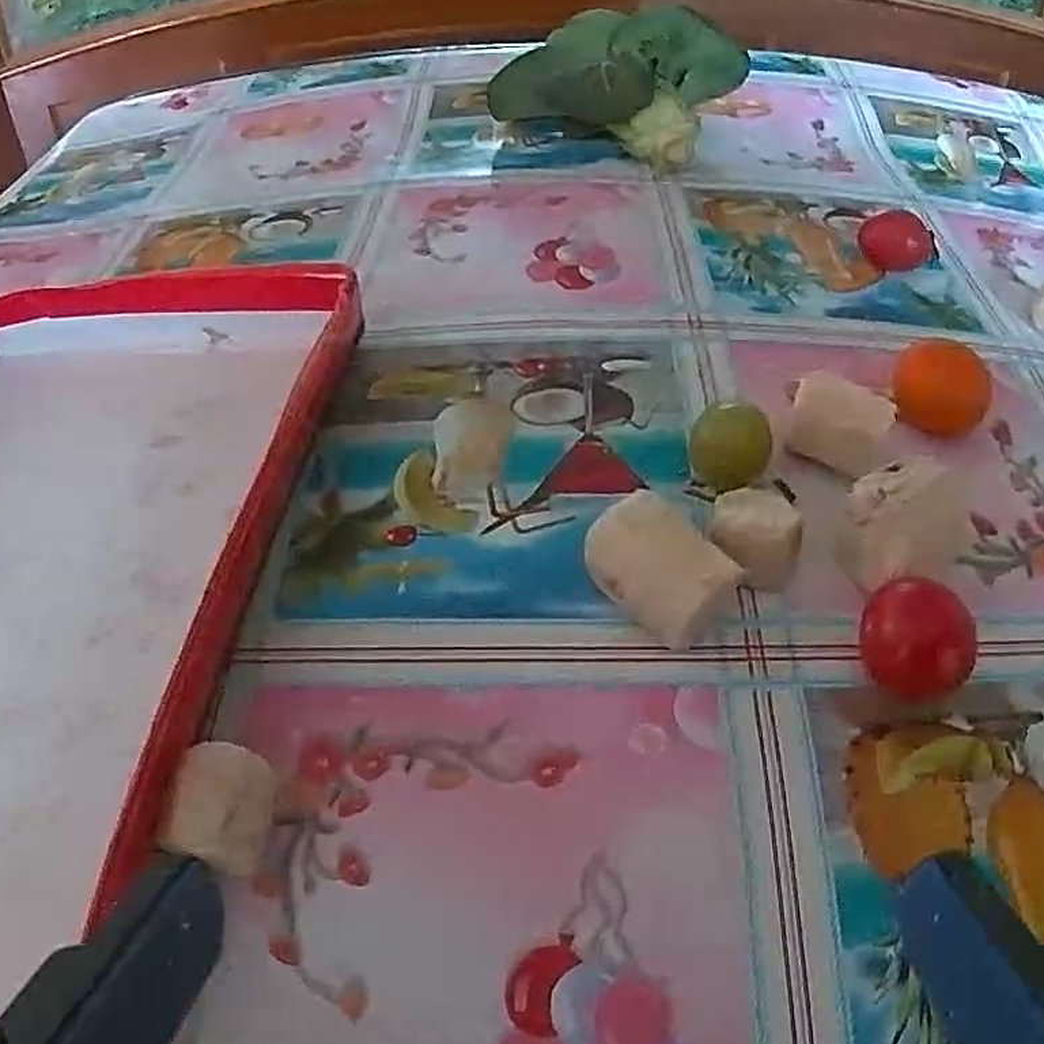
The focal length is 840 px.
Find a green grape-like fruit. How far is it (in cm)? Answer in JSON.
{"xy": [727, 442], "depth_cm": 23.6}
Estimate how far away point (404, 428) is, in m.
0.267
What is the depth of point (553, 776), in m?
0.194
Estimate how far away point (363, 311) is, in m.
0.311
